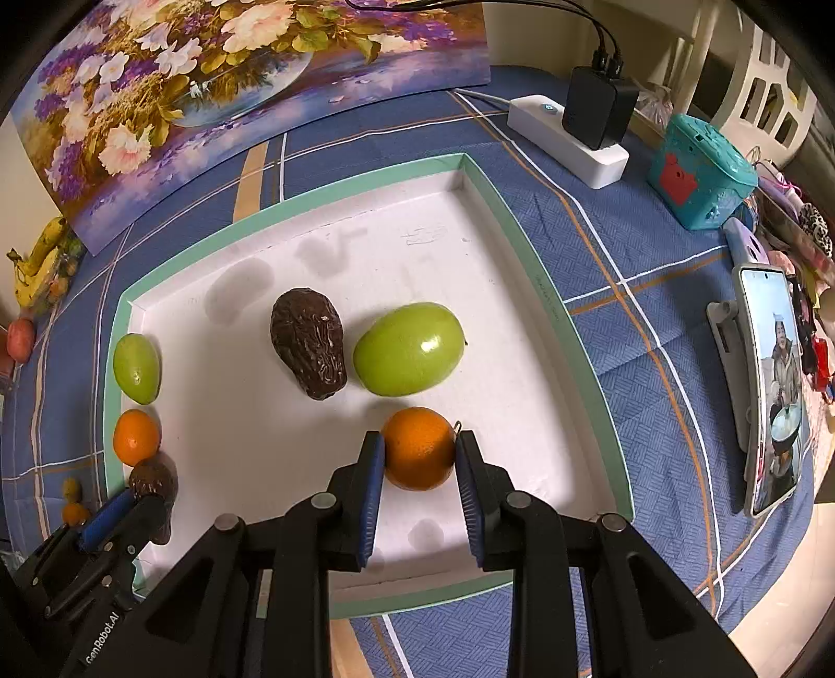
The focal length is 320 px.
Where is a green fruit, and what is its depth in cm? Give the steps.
Pixel: (413, 347)
Opposite edges: (357, 373), (461, 327)
Size in the image = sqrt((461 - 357)^2 + (373 - 327)^2) = 114 px
Real size: about 5.0 cm
Distance = focal length * real size / size in the image = 320 * 5.0 / 114 = 14.0 cm
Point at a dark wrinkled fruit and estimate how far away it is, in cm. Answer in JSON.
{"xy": [306, 328], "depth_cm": 14.4}
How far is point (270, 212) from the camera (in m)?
0.182
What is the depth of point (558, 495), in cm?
13.6
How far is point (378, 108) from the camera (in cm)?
26.9
